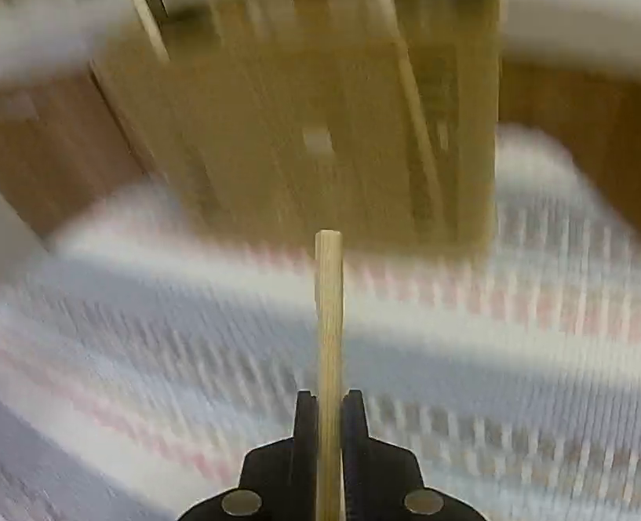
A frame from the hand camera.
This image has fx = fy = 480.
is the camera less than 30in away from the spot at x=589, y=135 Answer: yes
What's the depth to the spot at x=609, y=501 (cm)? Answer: About 17.3cm.
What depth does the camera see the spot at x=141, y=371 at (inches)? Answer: Roughly 10.7in from the viewpoint.
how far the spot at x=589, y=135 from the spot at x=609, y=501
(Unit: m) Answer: 0.280m or so.
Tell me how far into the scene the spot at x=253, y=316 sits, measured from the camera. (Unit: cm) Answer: About 27.8cm from the camera.
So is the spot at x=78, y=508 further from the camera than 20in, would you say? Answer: no
